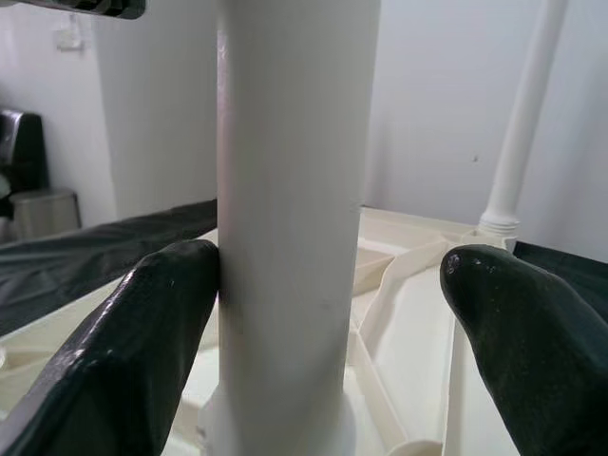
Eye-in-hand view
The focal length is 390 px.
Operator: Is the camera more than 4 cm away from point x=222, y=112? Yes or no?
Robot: Yes
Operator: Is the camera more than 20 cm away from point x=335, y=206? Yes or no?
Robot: No
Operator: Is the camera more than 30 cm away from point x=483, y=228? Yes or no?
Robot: Yes
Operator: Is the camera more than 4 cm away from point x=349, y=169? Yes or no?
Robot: Yes
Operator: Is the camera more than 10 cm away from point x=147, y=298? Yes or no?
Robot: No
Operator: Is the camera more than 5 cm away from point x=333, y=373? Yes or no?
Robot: Yes
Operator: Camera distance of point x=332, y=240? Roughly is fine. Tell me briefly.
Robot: That's 9 cm.
